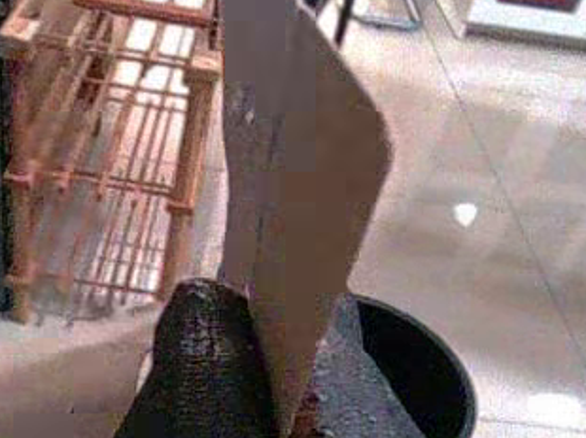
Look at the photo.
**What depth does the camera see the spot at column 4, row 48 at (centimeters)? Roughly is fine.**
78 cm.

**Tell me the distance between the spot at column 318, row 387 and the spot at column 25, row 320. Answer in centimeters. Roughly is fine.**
104 cm.

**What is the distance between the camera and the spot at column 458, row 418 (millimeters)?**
793 mm.

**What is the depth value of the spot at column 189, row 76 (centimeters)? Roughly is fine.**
80 cm.

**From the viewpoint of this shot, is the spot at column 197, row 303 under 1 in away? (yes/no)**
No.

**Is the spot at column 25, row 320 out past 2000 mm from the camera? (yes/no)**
No.

